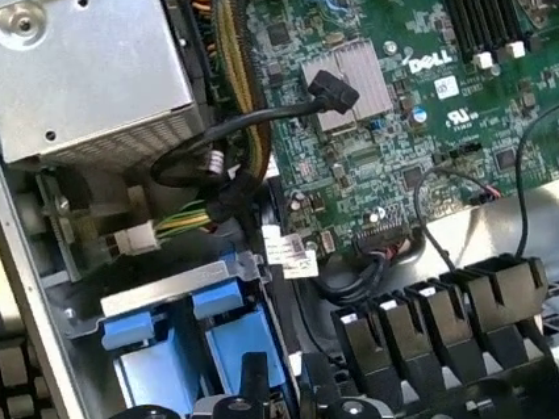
[request] So how far is the surface at (x=37, y=62) from the silver power supply at (x=75, y=47)?
[reply] 1.3 centimetres
[request] When you look at this picture and think about how far things are from the camera, which would you say is nearer, the disk at (x=171, y=364) or the surface at (x=262, y=187)?
[reply] the disk at (x=171, y=364)
[request] Between the disk at (x=171, y=364) and the surface at (x=25, y=76), how far is it?
[reply] 10.5 centimetres
[request] the silver power supply at (x=75, y=47) further than 39 centimetres from cam
Yes or no?
[reply] no
[request] Can you tell how much farther the camera is from the surface at (x=542, y=227) than from the surface at (x=17, y=156)?
[reply] 18.8 centimetres
[request] If I'm looking through this camera, how far away is the surface at (x=37, y=62)?
[reply] 15.8 centimetres
[request] Give me the range from the camera to the surface at (x=25, y=76).
[reply] 15.7 centimetres
[request] What's the camera depth reading for the surface at (x=75, y=191)?
[reply] 19.6 centimetres
